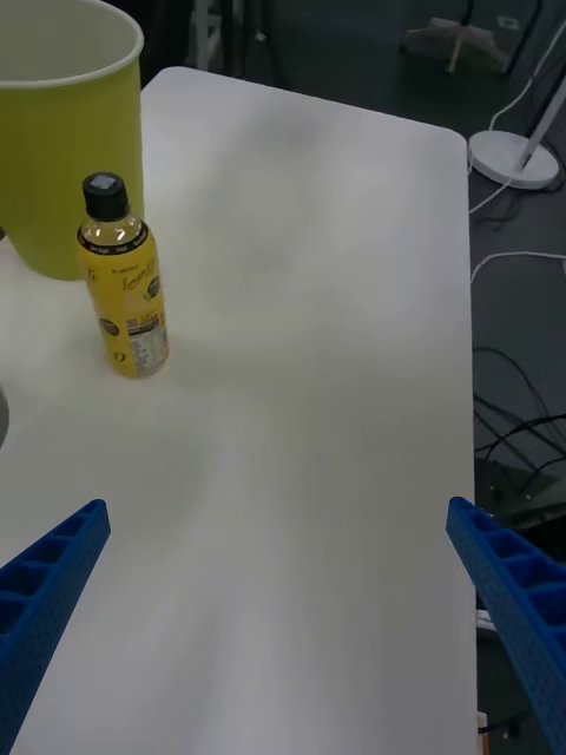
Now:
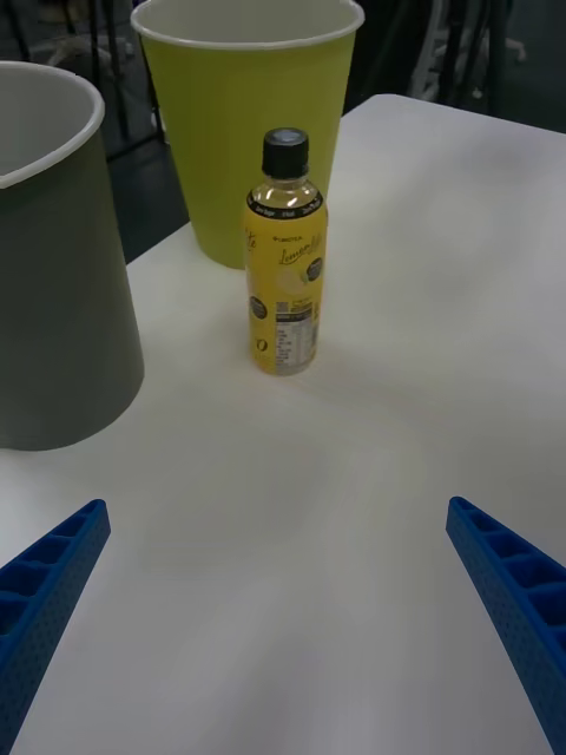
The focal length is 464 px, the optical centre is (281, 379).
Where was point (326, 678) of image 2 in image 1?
[241, 606]
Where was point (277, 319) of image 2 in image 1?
[130, 333]
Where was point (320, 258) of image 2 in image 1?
[156, 277]
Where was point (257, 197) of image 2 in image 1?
[87, 235]
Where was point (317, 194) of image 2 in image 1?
[142, 224]
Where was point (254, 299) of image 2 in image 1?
[103, 320]
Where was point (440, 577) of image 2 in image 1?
[306, 505]
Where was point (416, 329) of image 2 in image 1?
[250, 309]
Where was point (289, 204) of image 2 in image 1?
[119, 239]
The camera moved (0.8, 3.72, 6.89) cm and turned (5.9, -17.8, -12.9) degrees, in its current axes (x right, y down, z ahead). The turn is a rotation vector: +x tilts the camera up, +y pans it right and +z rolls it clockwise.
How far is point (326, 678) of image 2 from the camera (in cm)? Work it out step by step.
Match in image 1: (241, 606)
Lens distortion: small
Corrected for the turn = (241, 606) rotated by (-5.9, 17.8, 12.9) degrees = (328, 670)
Shift in y = 670 − 678 = -8 px, too small to triangulate
Depth by eye ≈ 28.1 cm
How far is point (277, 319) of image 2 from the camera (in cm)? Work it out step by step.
Match in image 1: (130, 333)
Lens distortion: small
Corrected for the turn = (130, 333) rotated by (-5.9, 17.8, 12.9) degrees = (287, 367)
Shift in y = 367 − 319 = 48 px
Pixels from centre = 367 − 379 = -12 px
Depth = (focal length × move down − pixels from centre × move ahead) / shift = (464 × 3.72 − (-12) × 6.89) / 48 = (1726.08 − (-82.68)) / 48 = 1808.76 / 48 = 37.7 cm
